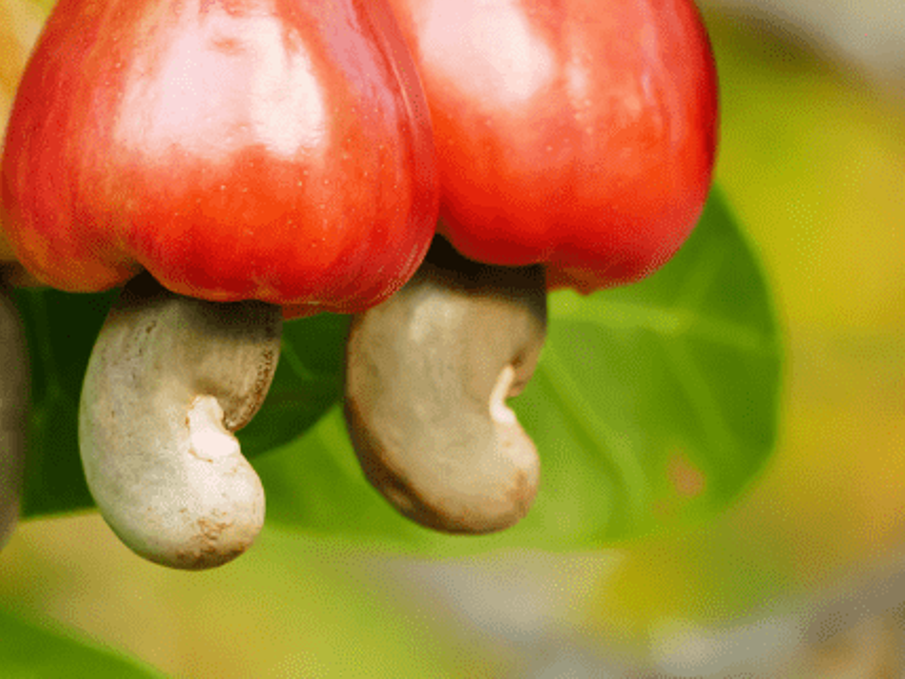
the gray cashew nut at column 178, row 422 estimated length: 32 millimetres.
width across the gray cashew nut at column 178, row 422: 20 millimetres.
dist the gray cashew nut at column 178, row 422 to the red cashew apple at column 209, row 142: 35 millimetres.
